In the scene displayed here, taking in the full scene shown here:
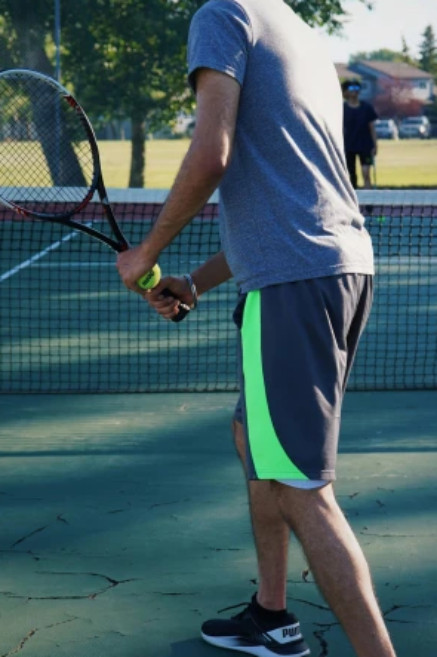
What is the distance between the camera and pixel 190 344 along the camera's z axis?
774cm

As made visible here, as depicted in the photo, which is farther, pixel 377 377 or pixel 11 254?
pixel 11 254

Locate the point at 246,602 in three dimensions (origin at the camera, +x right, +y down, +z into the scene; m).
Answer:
(0.08, 0.73, 3.57)

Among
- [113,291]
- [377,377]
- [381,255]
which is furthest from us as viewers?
[381,255]

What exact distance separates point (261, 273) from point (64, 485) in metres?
2.21

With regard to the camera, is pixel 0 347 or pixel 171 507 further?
pixel 0 347

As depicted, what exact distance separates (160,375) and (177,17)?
10.4 metres

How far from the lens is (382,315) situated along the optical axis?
28.7ft

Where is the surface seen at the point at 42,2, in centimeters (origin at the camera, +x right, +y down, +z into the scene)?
(-219, -404, 1628)

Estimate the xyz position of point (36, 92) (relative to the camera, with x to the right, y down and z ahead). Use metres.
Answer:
(-1.96, -2.54, 14.20)

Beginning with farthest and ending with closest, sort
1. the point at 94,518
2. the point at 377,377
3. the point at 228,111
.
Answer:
1. the point at 377,377
2. the point at 94,518
3. the point at 228,111

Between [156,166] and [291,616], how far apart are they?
548 inches

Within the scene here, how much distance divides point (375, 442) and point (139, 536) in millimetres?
1445

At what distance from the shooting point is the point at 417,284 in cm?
1031

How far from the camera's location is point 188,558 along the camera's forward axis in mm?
3930

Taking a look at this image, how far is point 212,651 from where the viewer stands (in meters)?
3.29

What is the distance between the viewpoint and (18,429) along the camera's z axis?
5.57m

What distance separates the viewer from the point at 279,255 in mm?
2683

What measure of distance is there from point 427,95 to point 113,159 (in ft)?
16.9

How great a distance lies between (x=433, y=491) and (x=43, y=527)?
1346 mm

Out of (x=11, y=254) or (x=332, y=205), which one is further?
(x=11, y=254)

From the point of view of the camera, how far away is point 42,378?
670cm

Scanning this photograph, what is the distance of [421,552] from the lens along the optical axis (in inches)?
156
